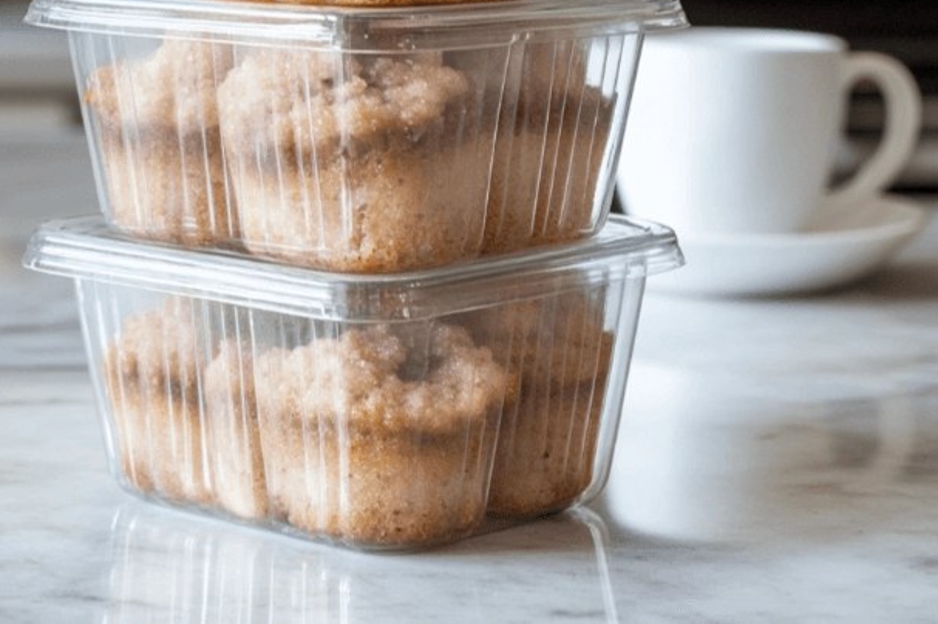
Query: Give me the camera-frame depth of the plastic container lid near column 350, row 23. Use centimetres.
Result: Roughly 52.1 centimetres.
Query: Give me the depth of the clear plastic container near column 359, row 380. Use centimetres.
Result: Roughly 52.6 centimetres.
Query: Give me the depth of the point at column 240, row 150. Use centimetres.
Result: Roughly 54.3 centimetres.
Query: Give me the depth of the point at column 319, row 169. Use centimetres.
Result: Roughly 53.3 centimetres.
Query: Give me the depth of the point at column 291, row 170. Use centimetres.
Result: Roughly 53.4 centimetres.
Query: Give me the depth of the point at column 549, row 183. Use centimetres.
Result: Roughly 56.0 centimetres.
